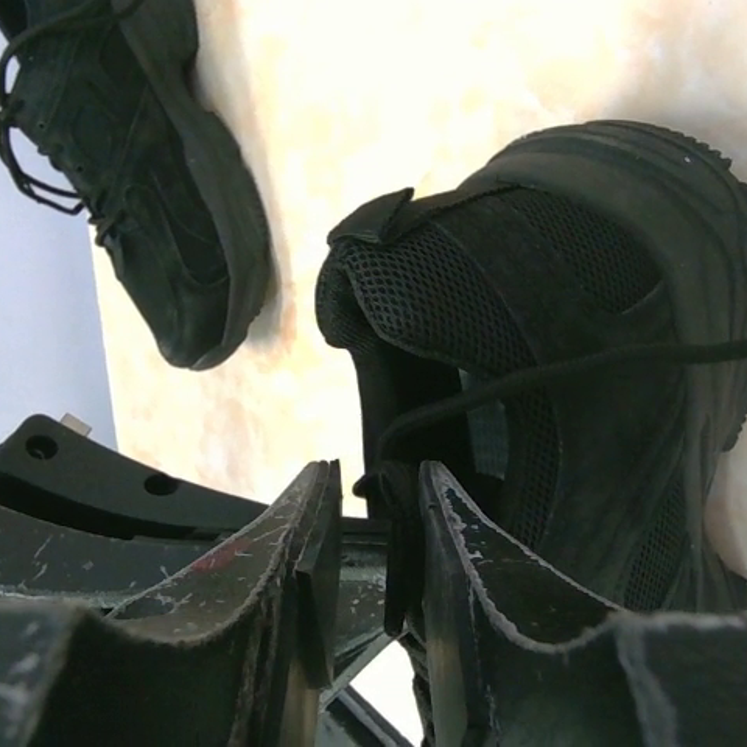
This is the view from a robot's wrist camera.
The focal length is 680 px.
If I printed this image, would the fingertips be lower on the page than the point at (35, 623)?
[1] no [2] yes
1

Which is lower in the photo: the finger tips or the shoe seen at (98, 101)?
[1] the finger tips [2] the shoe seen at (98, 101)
1

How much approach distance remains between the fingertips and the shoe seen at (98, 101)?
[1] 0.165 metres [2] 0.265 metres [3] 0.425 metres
2

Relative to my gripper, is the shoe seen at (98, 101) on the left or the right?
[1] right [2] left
2

